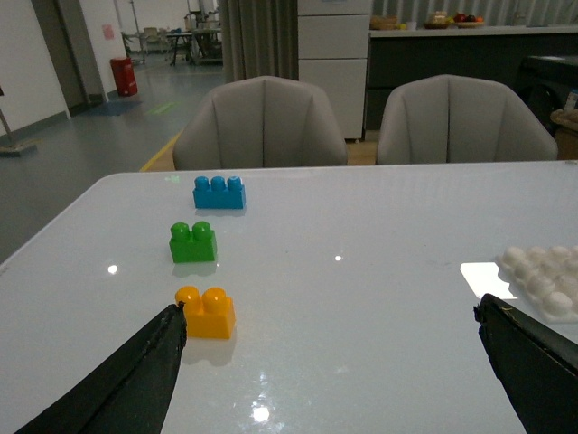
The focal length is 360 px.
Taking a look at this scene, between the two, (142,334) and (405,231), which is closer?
(142,334)

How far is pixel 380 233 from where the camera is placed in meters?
0.62

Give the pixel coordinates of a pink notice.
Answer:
(109,31)

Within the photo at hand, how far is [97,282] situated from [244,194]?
0.987 feet

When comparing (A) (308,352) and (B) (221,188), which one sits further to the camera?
(B) (221,188)

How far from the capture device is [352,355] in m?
0.40

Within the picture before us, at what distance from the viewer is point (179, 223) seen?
537 mm

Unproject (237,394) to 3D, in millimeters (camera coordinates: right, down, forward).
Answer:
(-52, 172, 359)

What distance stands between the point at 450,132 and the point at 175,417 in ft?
3.13

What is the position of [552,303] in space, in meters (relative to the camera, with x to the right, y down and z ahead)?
(0.322, 0.099, 0.437)

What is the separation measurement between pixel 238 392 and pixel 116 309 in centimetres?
21.5

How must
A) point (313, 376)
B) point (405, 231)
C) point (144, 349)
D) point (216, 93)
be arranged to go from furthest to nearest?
1. point (216, 93)
2. point (405, 231)
3. point (313, 376)
4. point (144, 349)

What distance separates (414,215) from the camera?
0.67 metres

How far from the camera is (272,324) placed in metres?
0.44

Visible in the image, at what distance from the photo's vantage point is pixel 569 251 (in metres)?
0.53

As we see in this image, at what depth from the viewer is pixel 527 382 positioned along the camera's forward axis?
0.08 m

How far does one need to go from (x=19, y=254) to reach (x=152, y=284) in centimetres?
26.5

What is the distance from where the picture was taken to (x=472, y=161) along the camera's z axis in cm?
99.6
